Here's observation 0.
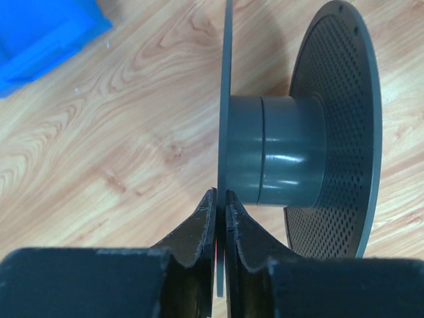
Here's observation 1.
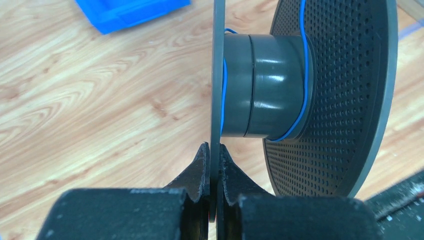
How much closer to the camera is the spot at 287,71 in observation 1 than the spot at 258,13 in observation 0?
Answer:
5 inches.
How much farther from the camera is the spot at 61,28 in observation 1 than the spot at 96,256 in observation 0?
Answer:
13 inches.
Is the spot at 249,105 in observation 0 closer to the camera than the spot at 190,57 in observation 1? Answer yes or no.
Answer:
Yes.
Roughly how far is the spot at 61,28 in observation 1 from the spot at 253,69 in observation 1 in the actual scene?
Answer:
Roughly 16 inches.
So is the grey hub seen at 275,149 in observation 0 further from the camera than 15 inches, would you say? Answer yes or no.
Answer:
No.
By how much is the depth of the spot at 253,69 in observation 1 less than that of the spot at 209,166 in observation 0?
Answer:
8 inches.
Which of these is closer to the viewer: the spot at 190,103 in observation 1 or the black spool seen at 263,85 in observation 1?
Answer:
The black spool seen at 263,85 in observation 1.
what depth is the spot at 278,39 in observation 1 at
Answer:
Roughly 6 inches.
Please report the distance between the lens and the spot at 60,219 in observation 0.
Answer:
Roughly 15 inches.
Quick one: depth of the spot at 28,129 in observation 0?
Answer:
Roughly 14 inches.
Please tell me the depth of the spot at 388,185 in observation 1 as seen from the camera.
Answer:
Roughly 13 inches.
